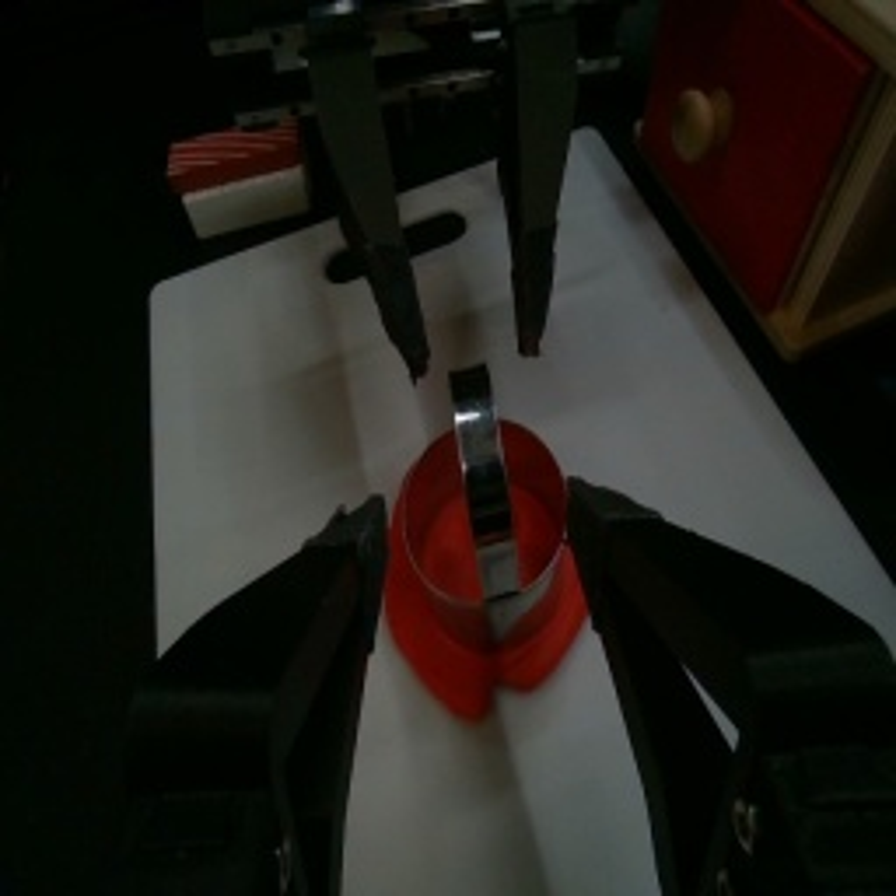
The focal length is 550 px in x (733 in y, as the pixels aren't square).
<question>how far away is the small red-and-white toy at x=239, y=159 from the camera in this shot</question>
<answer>29.6 centimeters</answer>
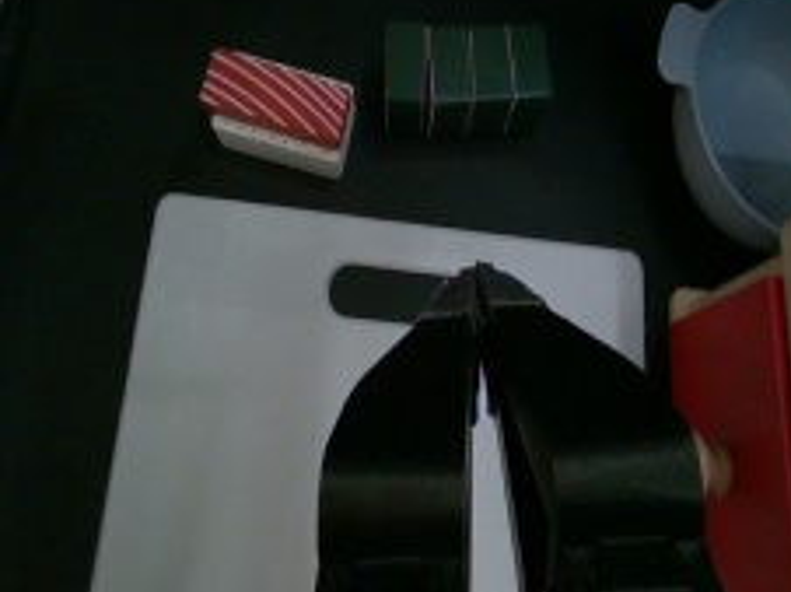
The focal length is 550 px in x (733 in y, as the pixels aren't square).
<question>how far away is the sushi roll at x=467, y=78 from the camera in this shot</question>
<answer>31.0 centimeters</answer>
